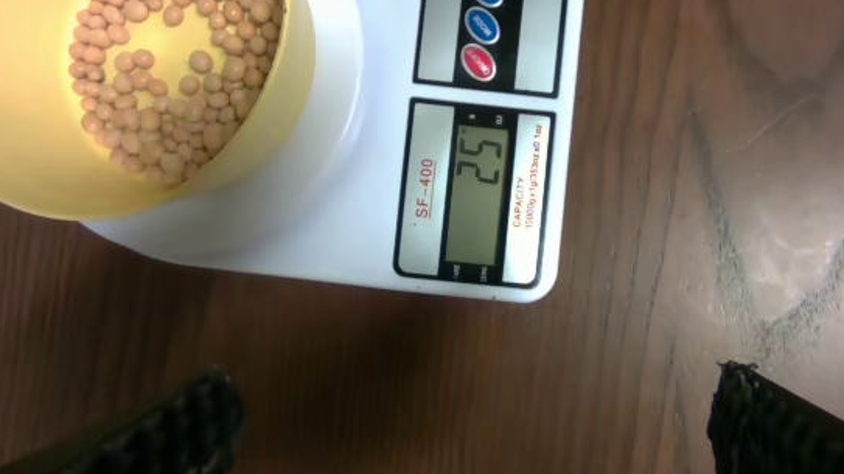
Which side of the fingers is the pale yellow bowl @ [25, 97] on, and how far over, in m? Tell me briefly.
Should be 0.151 m left.
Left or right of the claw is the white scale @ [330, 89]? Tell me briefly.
Easy: left.
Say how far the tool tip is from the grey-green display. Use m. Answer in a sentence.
The grey-green display is 0.104 m away.
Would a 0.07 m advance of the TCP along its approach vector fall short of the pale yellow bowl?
Yes.
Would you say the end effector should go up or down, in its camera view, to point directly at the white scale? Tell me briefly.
Looks like up.
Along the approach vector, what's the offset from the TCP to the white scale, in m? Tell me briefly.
Looks like 0.117 m.
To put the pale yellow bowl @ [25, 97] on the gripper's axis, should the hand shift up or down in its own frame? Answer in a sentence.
You'd move up.
